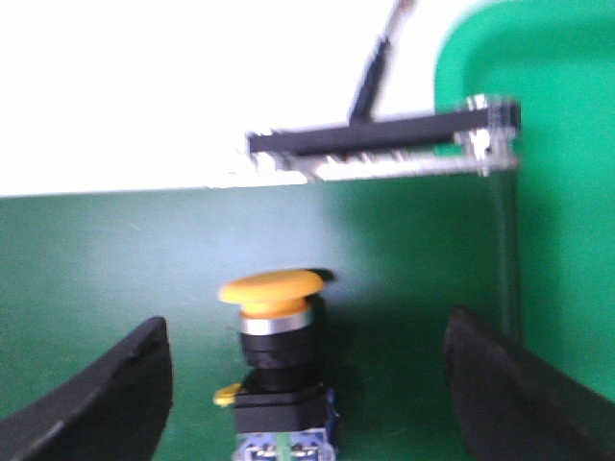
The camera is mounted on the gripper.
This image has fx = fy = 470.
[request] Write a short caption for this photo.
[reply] Orange-topped black part on a dark green surface
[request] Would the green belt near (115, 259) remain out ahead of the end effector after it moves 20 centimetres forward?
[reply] No
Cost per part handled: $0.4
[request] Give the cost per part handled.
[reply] $0.4 per part
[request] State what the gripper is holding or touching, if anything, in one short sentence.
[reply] The gripper isn't holding or touching anything.
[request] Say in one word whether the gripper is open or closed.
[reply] Open
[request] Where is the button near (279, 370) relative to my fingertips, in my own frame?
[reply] 1 centimetre to the left / 4 centimetres down / 4 centimetres forward
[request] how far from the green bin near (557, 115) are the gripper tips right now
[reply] Approx. 19 centimetres
